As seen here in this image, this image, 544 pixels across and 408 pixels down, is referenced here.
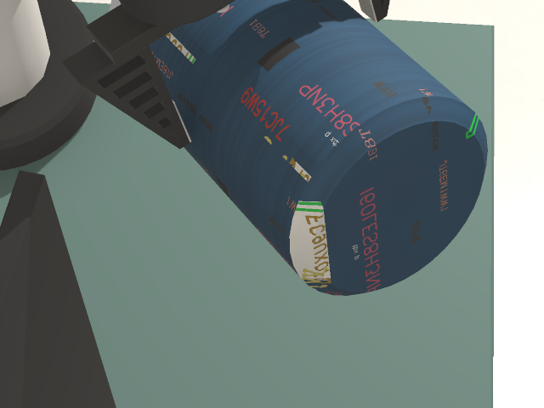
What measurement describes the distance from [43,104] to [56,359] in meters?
0.452

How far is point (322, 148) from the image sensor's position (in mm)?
475

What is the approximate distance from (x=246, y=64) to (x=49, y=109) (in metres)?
0.442

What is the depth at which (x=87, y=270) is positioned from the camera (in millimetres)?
916

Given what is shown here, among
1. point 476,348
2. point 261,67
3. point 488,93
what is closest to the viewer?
point 261,67

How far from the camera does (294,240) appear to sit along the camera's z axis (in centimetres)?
48.7

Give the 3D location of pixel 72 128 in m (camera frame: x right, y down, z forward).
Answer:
(-0.131, -0.049, 0.949)

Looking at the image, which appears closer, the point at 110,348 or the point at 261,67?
the point at 261,67

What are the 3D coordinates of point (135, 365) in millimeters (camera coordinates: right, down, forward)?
(-84, 99, 887)

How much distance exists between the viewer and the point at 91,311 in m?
0.903

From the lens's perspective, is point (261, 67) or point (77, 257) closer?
point (261, 67)

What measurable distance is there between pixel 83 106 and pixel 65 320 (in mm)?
460

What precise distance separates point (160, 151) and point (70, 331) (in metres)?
0.447

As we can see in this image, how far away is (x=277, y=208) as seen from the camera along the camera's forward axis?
1.602ft

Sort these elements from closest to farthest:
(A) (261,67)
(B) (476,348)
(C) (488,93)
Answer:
1. (A) (261,67)
2. (B) (476,348)
3. (C) (488,93)

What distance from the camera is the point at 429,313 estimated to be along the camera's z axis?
2.958 ft

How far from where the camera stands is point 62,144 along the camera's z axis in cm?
95.2

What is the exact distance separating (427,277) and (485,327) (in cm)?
4.9

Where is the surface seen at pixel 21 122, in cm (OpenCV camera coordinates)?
(-16.0, -5.2, 92.4)

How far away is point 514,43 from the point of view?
206.9 cm

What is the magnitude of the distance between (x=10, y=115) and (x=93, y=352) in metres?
0.398

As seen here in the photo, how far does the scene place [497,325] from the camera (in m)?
1.873

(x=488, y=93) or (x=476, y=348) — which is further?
(x=488, y=93)
